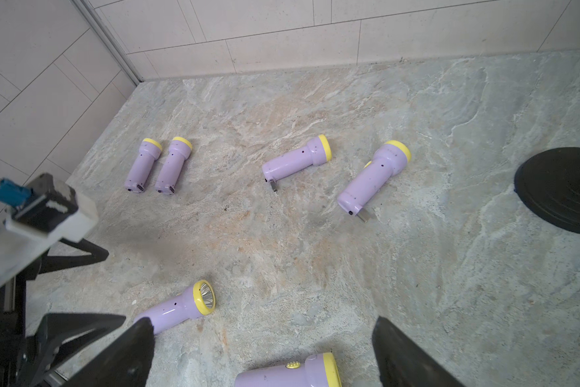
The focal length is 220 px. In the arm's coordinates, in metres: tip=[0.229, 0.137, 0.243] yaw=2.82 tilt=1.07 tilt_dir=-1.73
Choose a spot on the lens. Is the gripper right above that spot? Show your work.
Lens: at (205, 297)
Where the gripper would land: (312, 348)
Gap right in the image ≈ -0.146 m
Gap up in the image ≈ 0.060 m
Image right, in the arm's axes = (cos(yaw), sin(yaw)) = (cos(2.82), sin(2.82)) = (-0.949, 0.316)
Image up, in the arm's axes = (-sin(yaw), cos(yaw)) = (-0.316, -0.949)
Move = gap right * image right + gap up * image up = -0.146 * (-0.949, 0.316) + 0.060 * (-0.316, -0.949) = (0.120, -0.103) m
Goal = tip + move = (0.229, 0.137) + (0.120, -0.103) = (0.349, 0.034) m
Length of the move = sqrt(0.120^2 + (-0.103)^2) = 0.158 m
Lined up (within 0.02 m)? 0.158 >= 0.02, so no
